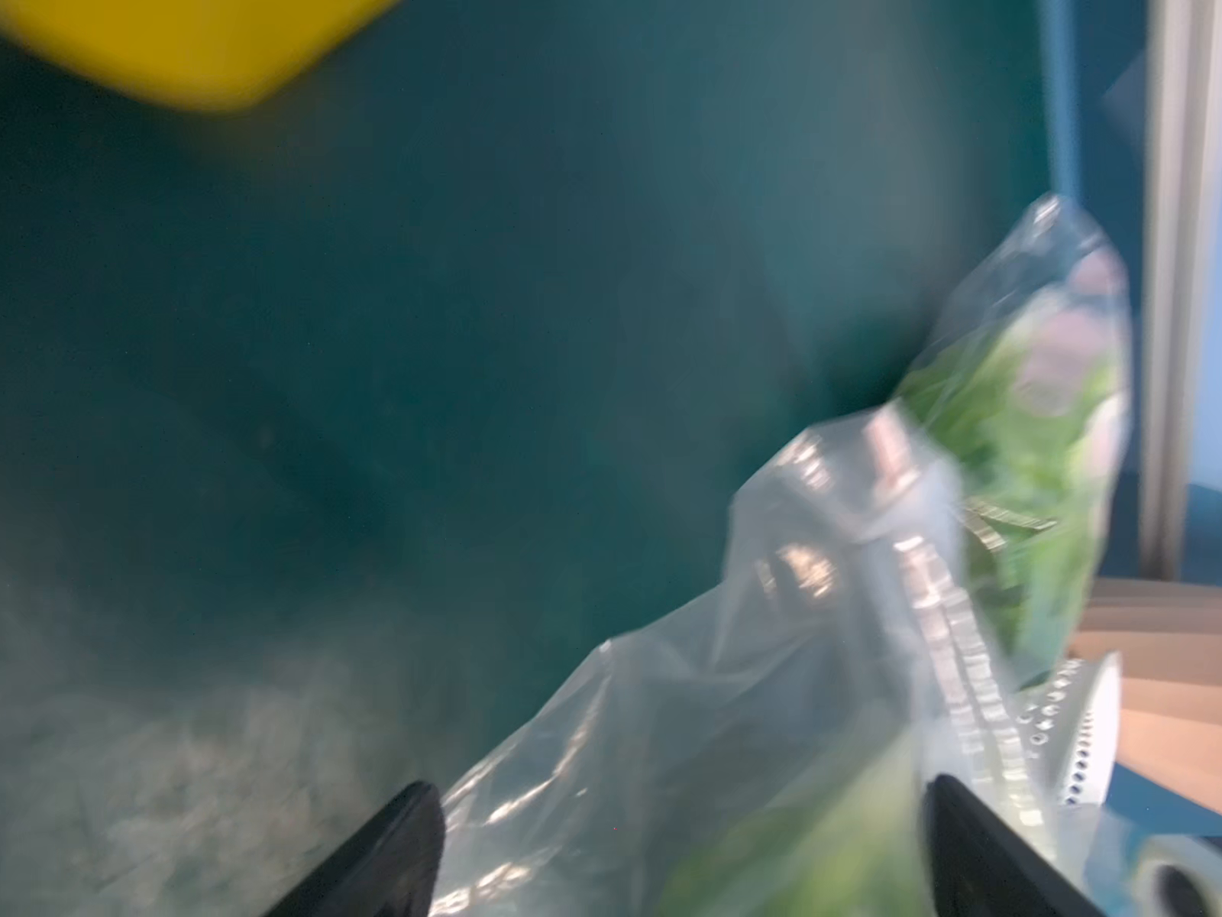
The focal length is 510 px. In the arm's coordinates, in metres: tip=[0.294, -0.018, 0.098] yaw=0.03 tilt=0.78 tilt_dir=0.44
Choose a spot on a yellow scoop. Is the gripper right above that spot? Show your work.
Yellow scoop: at (204, 55)
Where the gripper would land: (500, 635)
Error right in the picture ≈ -0.050 m
Error up in the picture ≈ 0.120 m
Picture right, in the arm's axes = (cos(yaw), sin(yaw)) = (cos(0.03), sin(0.03)) = (1.000, 0.030)
Picture up, in the arm's axes = (-sin(yaw), cos(yaw)) = (-0.030, 1.000)
Move = error right × picture right + error up × picture up = -0.050 × (1.000, 0.030) + 0.120 × (-0.030, 1.000) = (-0.054, 0.118) m
New position = tip + move = (0.294, -0.018) + (-0.054, 0.118) = (0.240, 0.100) m
Length of the move = √((-0.054)² + 0.118²) = 0.130 m
Lined up (within 0.02 m)? 0.130 ≥ 0.02, so no
